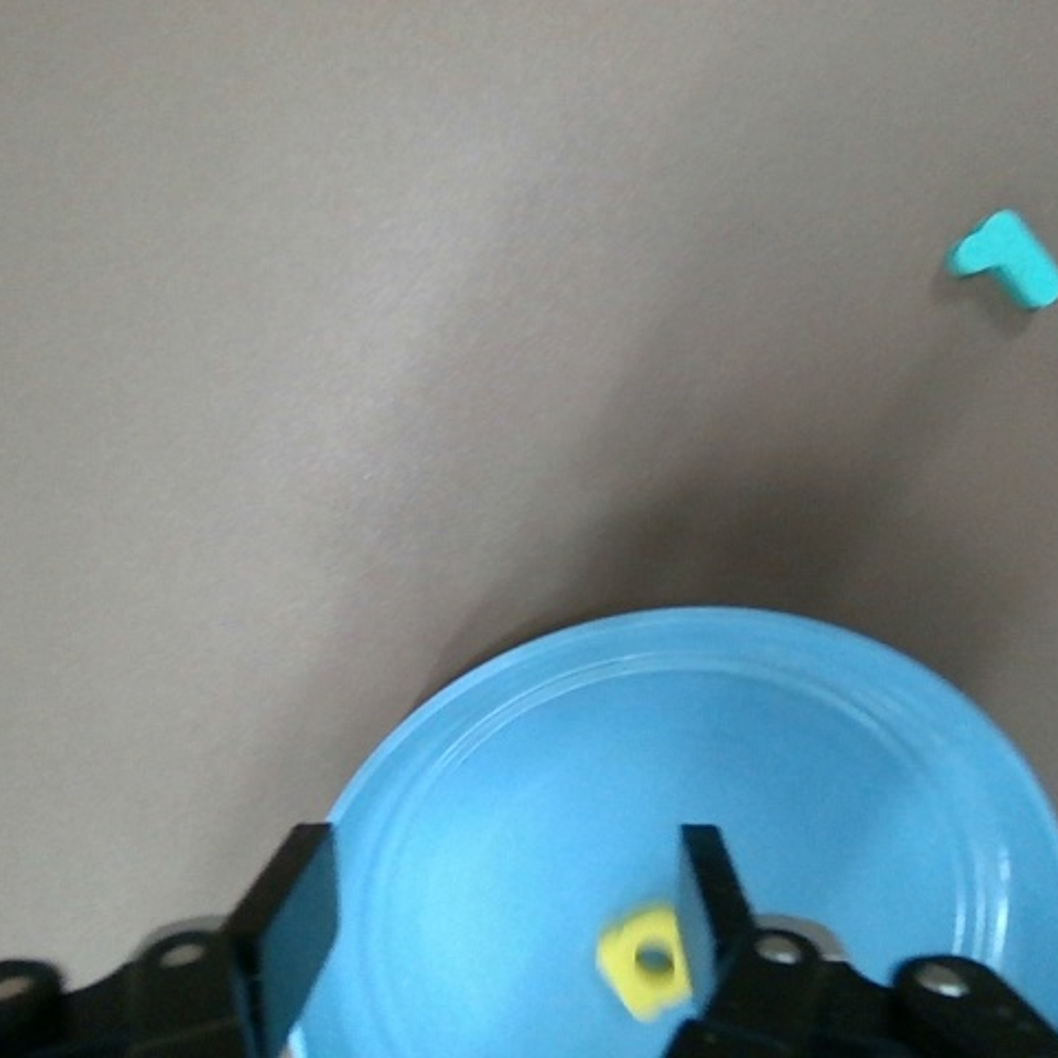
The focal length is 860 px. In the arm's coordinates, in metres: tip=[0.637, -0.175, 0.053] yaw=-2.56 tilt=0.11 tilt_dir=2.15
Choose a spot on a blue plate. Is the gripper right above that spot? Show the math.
Blue plate: pixel (512, 821)
Spot straight below the gripper: (518, 747)
Gap right in the image: about -0.002 m
Gap up in the image: about -0.021 m
Image right, in the arm's axes = (cos(yaw), sin(yaw)) = (cos(-2.56), sin(-2.56)) = (-0.836, -0.549)
Image up, in the arm's axes = (-sin(yaw), cos(yaw)) = (0.549, -0.836)
Move = gap right * image right + gap up * image up = -0.002 * (-0.836, -0.549) + (-0.021) * (0.549, -0.836) = (-0.010, 0.019) m
New position = tip + move = (0.637, -0.175) + (-0.010, 0.019) = (0.627, -0.156) m
Length of the move = sqrt((-0.010)^2 + 0.019^2) = 0.021 m
Lined up (within 0.02 m)? 0.021 >= 0.02, so no
